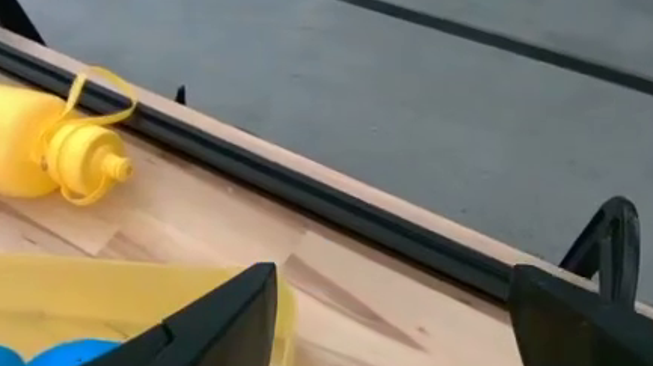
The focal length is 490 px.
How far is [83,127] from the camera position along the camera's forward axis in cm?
33.9

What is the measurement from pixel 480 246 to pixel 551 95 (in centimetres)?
150.7

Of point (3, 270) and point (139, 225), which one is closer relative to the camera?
point (3, 270)

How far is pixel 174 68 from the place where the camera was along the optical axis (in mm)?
1781

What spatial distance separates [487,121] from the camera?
157.0cm

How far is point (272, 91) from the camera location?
1693 millimetres

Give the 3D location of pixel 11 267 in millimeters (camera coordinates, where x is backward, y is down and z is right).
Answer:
(-272, 46, -172)

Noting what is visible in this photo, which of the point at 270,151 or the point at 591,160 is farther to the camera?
the point at 591,160

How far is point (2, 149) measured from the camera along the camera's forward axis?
32.5 cm

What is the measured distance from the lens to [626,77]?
166.2 cm

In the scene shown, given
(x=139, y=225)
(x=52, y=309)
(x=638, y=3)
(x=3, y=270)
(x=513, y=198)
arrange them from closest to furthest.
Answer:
(x=3, y=270), (x=52, y=309), (x=139, y=225), (x=513, y=198), (x=638, y=3)

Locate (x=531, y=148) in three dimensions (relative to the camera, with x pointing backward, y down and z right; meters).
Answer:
(-1.491, -0.107, 0.634)

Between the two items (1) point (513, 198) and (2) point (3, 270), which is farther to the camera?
(1) point (513, 198)

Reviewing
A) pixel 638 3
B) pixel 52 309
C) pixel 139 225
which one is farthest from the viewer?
pixel 638 3

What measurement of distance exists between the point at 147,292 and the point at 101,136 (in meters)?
0.117

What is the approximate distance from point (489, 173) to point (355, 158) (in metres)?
0.403

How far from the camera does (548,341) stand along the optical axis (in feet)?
0.281

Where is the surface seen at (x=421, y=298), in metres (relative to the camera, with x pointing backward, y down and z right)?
(-0.306, 0.074, 0.060)

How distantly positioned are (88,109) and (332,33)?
1.568 m

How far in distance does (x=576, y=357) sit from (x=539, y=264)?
253mm

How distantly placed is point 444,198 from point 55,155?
1.187 m

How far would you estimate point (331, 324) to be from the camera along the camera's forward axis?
299 mm

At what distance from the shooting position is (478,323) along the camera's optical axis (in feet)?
0.964
